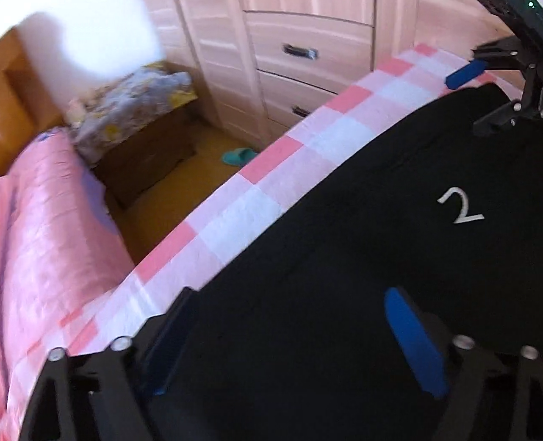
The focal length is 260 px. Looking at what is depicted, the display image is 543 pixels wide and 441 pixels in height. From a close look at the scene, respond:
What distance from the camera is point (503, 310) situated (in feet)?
0.361

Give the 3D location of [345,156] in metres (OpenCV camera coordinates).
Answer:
(0.059, -0.051, 0.200)

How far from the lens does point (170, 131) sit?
1092 mm

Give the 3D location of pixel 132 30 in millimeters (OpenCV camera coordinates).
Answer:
(-721, -936, 906)

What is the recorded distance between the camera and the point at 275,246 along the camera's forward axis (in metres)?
0.162

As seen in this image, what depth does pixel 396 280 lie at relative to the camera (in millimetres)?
139

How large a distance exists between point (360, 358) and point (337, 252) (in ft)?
0.214

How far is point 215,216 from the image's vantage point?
7.52 inches

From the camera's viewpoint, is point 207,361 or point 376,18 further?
point 376,18

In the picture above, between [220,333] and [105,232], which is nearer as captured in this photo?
[220,333]

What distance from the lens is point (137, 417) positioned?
0.137 ft

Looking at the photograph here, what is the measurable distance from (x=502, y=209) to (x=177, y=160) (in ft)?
4.237

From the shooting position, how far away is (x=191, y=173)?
120.3 cm

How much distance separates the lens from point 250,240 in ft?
0.578

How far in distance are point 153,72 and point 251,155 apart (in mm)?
619

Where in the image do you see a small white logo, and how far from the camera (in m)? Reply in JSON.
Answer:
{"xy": [464, 208], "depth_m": 0.149}

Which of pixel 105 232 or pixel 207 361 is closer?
pixel 207 361

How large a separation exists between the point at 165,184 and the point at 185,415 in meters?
1.212
